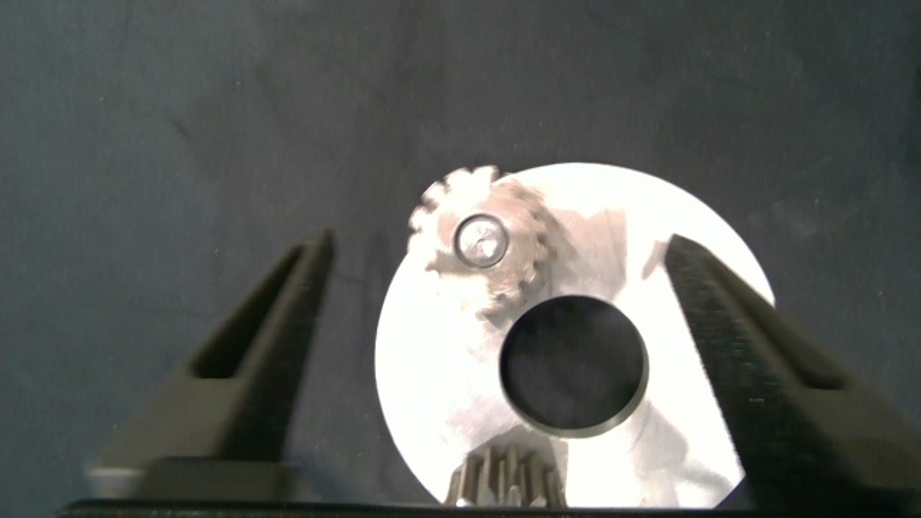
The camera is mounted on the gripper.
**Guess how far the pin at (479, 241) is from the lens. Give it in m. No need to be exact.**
0.14 metres

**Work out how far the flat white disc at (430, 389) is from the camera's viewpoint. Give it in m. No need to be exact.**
0.16 metres

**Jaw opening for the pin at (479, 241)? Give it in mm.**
16 millimetres

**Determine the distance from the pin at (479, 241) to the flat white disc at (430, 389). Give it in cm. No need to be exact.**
6 centimetres

